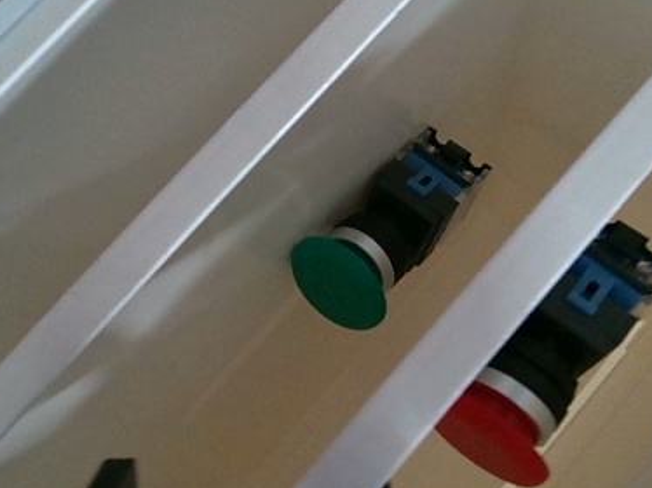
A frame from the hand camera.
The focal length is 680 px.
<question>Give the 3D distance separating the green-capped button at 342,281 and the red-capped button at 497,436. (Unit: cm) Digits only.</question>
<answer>6.7</answer>
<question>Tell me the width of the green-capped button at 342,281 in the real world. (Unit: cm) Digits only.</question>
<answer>3.7</answer>
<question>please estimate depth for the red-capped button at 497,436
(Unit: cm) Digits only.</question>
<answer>19.0</answer>
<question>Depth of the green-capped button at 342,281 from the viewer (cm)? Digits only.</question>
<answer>22.2</answer>
